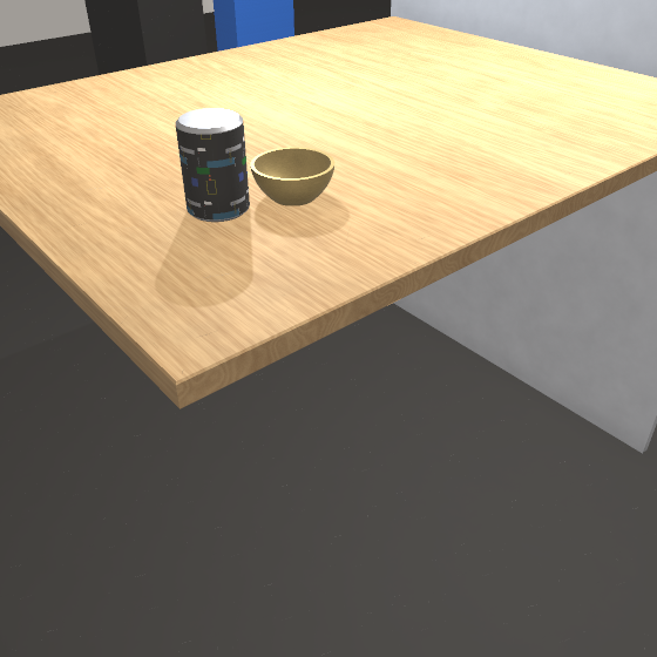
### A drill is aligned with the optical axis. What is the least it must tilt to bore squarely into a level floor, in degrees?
54

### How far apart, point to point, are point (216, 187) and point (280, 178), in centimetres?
7.4

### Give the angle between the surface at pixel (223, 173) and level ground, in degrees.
90

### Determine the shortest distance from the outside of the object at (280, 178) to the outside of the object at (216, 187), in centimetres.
0.7

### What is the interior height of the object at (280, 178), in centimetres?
4.1

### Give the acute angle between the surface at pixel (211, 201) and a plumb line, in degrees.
0

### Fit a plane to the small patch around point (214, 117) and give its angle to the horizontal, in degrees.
0

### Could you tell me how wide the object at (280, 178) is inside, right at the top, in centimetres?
9.2

